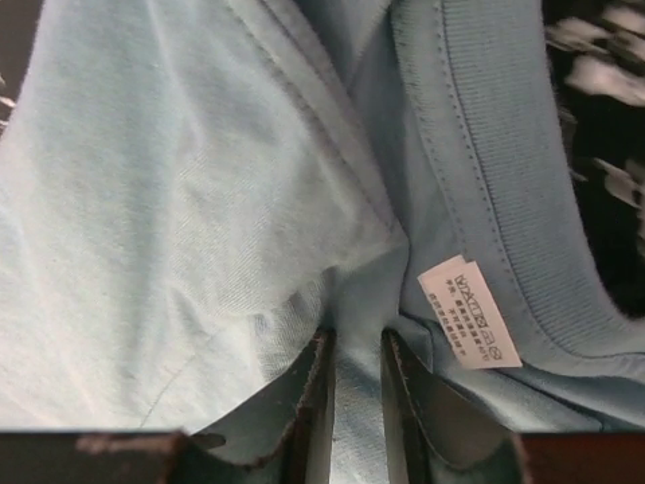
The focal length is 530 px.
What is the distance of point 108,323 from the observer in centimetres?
18.4

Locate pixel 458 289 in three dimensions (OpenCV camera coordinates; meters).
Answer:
(0.032, 0.011, 0.122)

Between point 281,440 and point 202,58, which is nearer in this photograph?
point 281,440

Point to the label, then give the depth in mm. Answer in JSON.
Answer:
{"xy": [469, 312], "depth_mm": 123}

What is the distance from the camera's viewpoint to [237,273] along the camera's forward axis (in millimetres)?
142

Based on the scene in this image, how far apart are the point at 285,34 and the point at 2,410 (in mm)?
240

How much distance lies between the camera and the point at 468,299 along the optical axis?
4.78 inches

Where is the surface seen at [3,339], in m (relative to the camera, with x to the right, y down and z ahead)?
(-0.131, 0.040, 0.223)

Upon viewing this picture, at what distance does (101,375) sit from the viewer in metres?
0.203

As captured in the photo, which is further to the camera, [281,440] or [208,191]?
[208,191]

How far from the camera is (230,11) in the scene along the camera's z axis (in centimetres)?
11.7

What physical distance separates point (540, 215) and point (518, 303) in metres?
0.021

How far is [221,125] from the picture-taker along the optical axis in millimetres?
127

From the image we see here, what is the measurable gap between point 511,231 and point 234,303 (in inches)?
3.02

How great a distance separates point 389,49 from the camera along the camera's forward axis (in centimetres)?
11.0

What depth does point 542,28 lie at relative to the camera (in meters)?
0.096

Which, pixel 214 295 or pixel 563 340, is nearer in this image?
pixel 563 340

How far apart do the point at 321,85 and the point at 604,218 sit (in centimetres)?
6.7
